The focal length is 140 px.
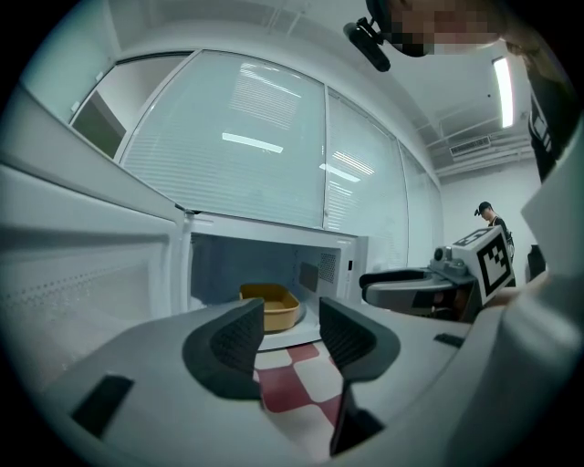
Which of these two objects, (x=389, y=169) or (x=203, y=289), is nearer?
(x=203, y=289)

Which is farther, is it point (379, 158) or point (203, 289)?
point (379, 158)

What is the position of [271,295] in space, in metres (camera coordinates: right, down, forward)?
(-0.064, 0.178, 0.376)

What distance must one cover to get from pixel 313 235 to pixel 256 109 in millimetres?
829

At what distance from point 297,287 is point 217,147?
0.703 meters

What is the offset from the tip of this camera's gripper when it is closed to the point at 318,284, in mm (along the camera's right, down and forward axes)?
(57, 81, 247)

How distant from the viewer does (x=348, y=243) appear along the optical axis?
30.1 centimetres

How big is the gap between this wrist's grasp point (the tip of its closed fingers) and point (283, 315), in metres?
0.163

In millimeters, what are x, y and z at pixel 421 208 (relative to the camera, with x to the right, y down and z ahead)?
(1685, -347, 1427)

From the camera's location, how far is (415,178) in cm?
142.8

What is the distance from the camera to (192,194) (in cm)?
49.2

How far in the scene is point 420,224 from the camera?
1.373 m

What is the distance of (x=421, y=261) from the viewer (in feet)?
4.479

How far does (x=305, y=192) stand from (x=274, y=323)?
2.039ft

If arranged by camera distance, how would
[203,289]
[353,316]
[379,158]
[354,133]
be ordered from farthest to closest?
[379,158], [354,133], [203,289], [353,316]

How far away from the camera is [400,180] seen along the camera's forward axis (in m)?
1.188

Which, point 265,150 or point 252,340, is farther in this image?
point 265,150

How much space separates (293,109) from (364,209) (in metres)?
0.821

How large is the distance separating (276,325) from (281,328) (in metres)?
0.018

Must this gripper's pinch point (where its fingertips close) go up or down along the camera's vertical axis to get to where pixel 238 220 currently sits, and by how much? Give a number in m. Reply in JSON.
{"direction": "up", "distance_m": 0.076}

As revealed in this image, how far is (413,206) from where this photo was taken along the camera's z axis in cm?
130.5

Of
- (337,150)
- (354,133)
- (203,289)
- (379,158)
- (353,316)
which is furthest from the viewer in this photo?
(379,158)

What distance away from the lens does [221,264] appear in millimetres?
443

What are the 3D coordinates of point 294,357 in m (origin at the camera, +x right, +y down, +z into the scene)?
(0.001, 0.253, 0.229)

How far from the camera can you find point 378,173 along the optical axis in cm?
101.0

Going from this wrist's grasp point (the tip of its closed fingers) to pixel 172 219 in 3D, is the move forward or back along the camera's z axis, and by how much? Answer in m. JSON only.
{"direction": "forward", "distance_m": 0.020}

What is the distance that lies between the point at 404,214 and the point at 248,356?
1616 millimetres
